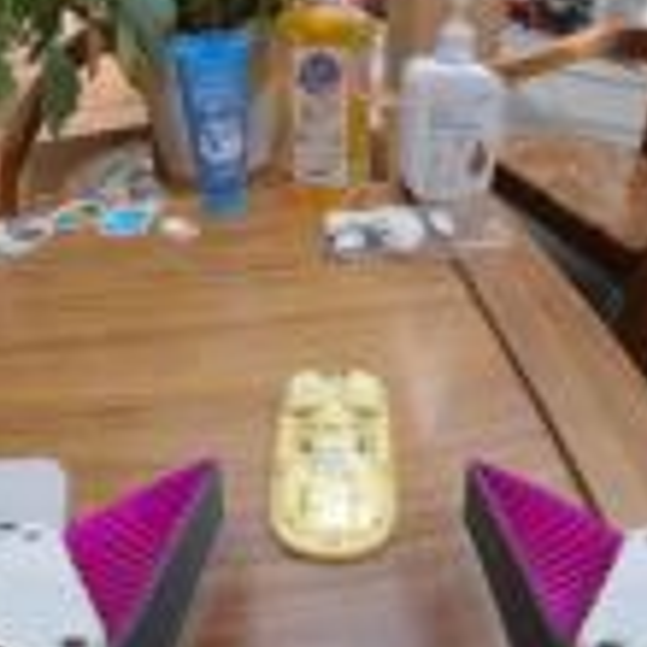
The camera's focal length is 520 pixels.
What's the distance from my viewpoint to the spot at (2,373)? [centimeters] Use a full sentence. The range from the camera to the spot at (2,373) is 29.2 cm.
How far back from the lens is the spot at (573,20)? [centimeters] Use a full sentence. The spot at (573,20) sits 493.2 cm from the camera.
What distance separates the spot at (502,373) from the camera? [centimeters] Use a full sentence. The spot at (502,373) has a depth from the camera of 29.3 cm.
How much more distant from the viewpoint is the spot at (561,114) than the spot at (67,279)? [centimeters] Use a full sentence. Depth-wise, the spot at (561,114) exceeds the spot at (67,279) by 228.9 cm.
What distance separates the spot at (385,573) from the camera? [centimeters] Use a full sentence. As far as I can tell, the spot at (385,573) is 20.2 cm from the camera.
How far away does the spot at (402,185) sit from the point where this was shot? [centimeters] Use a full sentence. The spot at (402,185) has a depth from the camera of 48.5 cm.
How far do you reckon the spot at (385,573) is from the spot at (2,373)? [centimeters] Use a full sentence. The distance from the spot at (385,573) to the spot at (2,373) is 26.4 cm.
